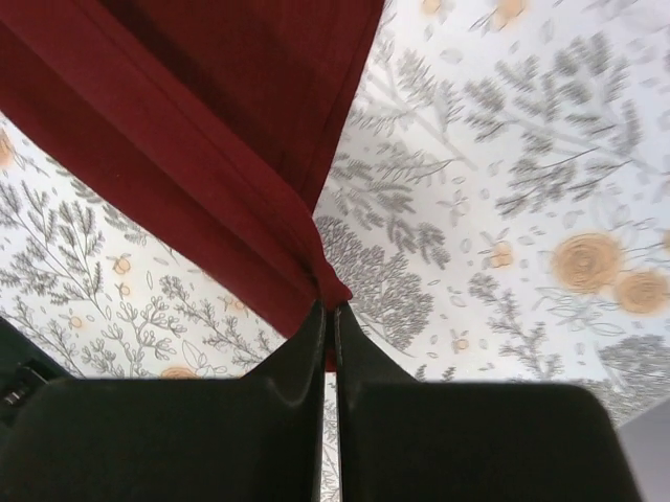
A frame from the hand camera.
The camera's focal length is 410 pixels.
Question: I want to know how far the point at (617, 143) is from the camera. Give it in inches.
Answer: Approximately 9.1 inches.

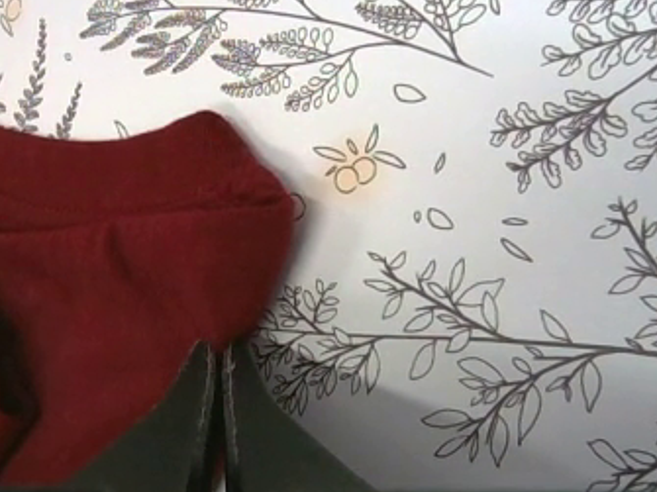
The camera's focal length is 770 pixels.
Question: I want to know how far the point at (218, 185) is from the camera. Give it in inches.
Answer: Approximately 6.2 inches.

